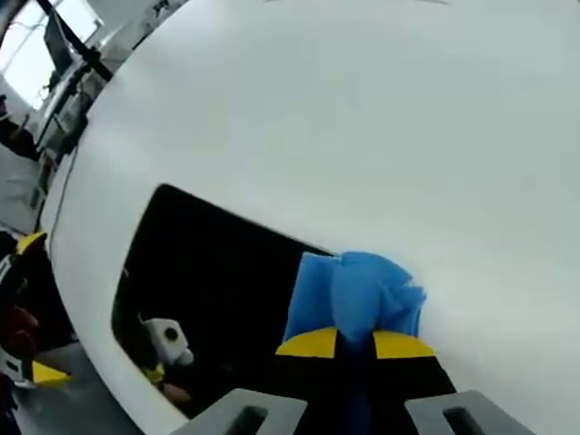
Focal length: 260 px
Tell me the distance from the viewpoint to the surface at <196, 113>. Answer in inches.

About 9.9 inches.

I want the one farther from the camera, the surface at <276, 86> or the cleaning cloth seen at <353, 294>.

The surface at <276, 86>, I'd say.

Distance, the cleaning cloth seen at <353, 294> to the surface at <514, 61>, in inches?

10.5 inches or so.

